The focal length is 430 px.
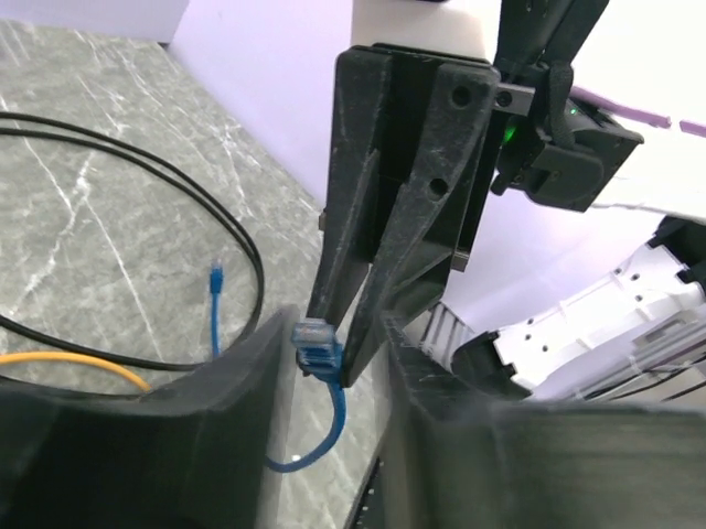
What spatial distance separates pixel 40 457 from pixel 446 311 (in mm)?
816

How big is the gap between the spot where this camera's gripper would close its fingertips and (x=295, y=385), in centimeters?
34.1

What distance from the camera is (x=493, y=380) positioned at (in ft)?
1.562

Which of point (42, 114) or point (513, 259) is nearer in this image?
point (42, 114)

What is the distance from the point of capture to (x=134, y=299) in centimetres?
40.9

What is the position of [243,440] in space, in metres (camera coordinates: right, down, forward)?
(-0.019, 0.031, 0.076)

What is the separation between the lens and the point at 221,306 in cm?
47.4

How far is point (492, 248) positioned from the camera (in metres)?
0.758

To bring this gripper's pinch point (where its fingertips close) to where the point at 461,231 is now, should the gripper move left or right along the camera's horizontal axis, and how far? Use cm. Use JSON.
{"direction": "right", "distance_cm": 5.8}

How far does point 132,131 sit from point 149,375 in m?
0.356

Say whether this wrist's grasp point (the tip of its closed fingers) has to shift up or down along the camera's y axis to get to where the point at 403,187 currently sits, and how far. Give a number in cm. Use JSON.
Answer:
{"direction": "up", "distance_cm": 4.7}

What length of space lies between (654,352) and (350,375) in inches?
29.94

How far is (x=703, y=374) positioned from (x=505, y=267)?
1.137 feet

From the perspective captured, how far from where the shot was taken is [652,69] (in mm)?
562

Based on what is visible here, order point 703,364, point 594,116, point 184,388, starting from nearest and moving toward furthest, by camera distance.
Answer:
point 184,388
point 594,116
point 703,364

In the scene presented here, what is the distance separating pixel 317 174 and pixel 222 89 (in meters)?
0.241

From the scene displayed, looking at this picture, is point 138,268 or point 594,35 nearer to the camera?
point 138,268

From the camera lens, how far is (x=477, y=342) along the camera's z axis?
507 millimetres

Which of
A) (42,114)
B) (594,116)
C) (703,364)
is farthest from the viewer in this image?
(703,364)

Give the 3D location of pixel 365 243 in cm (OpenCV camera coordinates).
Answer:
(0.6, -1.1, 18.7)

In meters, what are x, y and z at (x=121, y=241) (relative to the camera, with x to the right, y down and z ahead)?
(-0.237, -0.026, 0.442)

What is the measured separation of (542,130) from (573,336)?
28.0 centimetres

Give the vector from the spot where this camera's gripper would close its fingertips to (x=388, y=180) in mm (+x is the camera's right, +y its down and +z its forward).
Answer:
(22, -55, 38)

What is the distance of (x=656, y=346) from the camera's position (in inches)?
28.10

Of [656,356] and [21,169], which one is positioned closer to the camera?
[21,169]

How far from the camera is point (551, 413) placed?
0.033 metres

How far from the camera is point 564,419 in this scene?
0.106 feet
